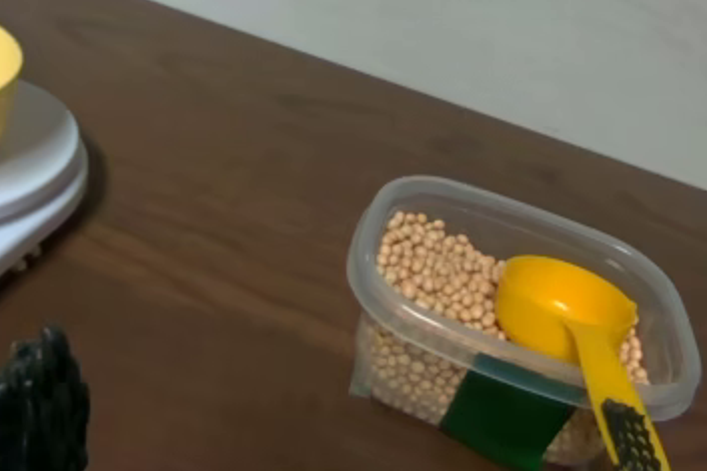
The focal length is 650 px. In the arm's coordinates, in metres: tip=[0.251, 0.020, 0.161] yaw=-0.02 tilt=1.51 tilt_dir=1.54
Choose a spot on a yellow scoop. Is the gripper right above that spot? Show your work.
Yellow scoop: at (587, 347)
Going straight down, the gripper lands: below the picture
Error right in the picture ≈ 0.104 m
Error up in the picture ≈ 0.132 m
Picture right, in the arm's axes = (cos(yaw), sin(yaw)) = (cos(-0.02), sin(-0.02)) = (1.000, -0.020)
Picture up, in the arm's axes = (-sin(yaw), cos(yaw)) = (0.020, 1.000)
Move = error right × picture right + error up × picture up = 0.104 × (1.000, -0.020) + 0.132 × (0.020, 1.000) = (0.107, 0.130) m
Goal = tip + move = (0.251, 0.020) + (0.107, 0.130) = (0.358, 0.150) m
Distance to move = √(0.107² + 0.130²) = 0.168 m
Lined up (within 0.02 m)? 0.168 ≥ 0.02, so no
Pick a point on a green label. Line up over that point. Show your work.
Green label: at (501, 411)
Going straight down, the gripper lands: below the picture
Error right in the picture ≈ 0.079 m
Error up in the picture ≈ 0.127 m
Picture right, in the arm's axes = (cos(yaw), sin(yaw)) = (cos(-0.02), sin(-0.02)) = (1.000, -0.020)
Picture up, in the arm's axes = (-sin(yaw), cos(yaw)) = (0.020, 1.000)
Move = error right × picture right + error up × picture up = 0.079 × (1.000, -0.020) + 0.127 × (0.020, 1.000) = (0.082, 0.125) m
Goal = tip + move = (0.251, 0.020) + (0.082, 0.125) = (0.333, 0.145) m
Distance to move = √(0.082² + 0.125²) = 0.149 m
Already lined up (within 0.02 m)? 0.149 ≥ 0.02, so no
